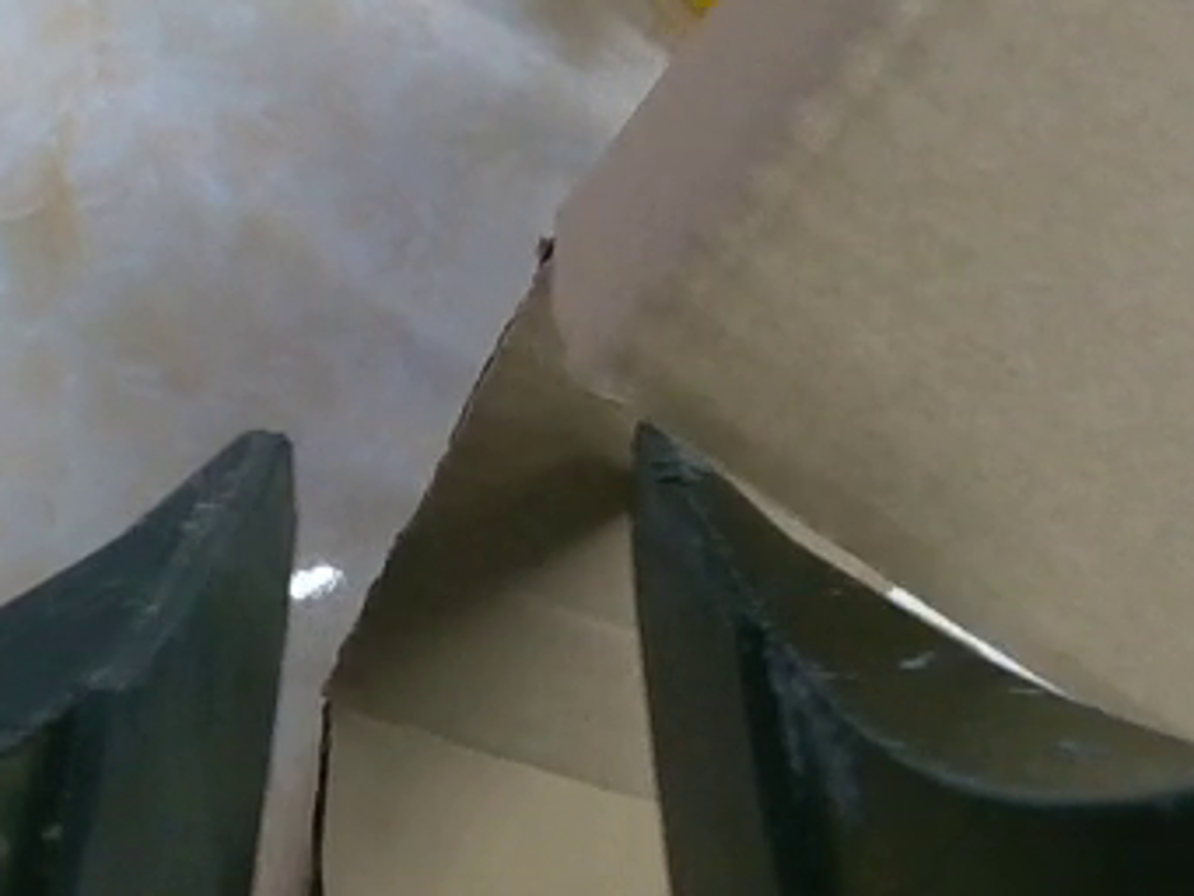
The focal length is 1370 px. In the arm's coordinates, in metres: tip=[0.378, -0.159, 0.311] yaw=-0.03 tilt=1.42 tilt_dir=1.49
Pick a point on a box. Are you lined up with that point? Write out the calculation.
Box: pixel (1073, 225)
Spot straight below the gripper: (405, 536)
Gap right in the image ~ 0.058 m
Gap up in the image ~ 0.021 m
Image right, in the arm's axes = (cos(yaw), sin(yaw)) = (cos(-0.03), sin(-0.03)) = (1.000, -0.030)
Image up, in the arm's axes = (-sin(yaw), cos(yaw)) = (0.030, 1.000)
Move = gap right * image right + gap up * image up = 0.058 * (1.000, -0.030) + 0.021 * (0.030, 1.000) = (0.059, 0.019) m
New position = tip + move = (0.378, -0.159) + (0.059, 0.019) = (0.437, -0.140) m
Length of the move = sqrt(0.059**2 + 0.019**2) = 0.062 m
Lined up (within 0.02 m)? 0.062 >= 0.02, so no
